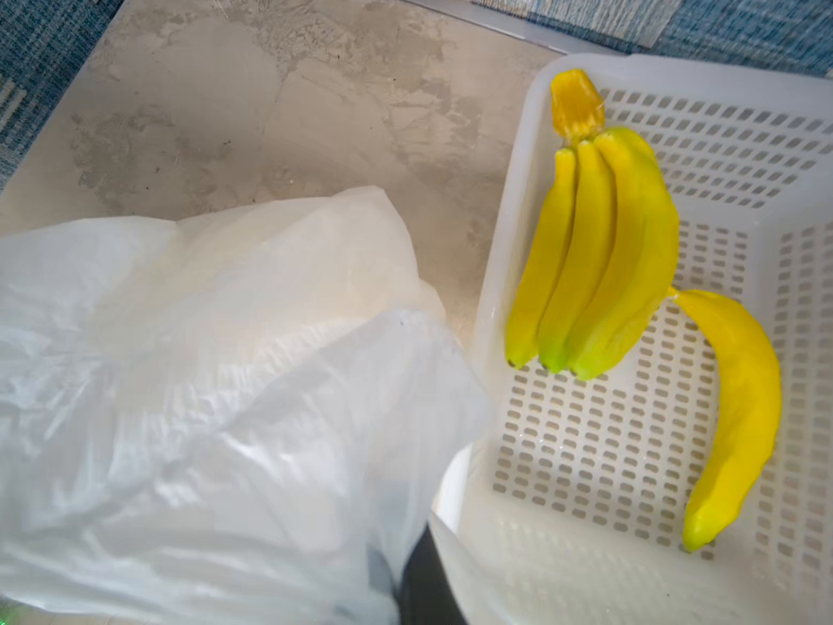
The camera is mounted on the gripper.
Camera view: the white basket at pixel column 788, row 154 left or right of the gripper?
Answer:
right
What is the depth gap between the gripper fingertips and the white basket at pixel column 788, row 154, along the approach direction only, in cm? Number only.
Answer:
22.7
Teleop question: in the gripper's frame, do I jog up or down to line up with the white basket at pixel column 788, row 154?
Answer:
up
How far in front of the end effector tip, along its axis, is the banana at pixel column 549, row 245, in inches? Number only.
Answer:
7.5
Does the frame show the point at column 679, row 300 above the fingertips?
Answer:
yes
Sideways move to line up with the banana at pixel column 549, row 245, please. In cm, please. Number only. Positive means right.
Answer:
10.9
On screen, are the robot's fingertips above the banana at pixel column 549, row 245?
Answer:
no
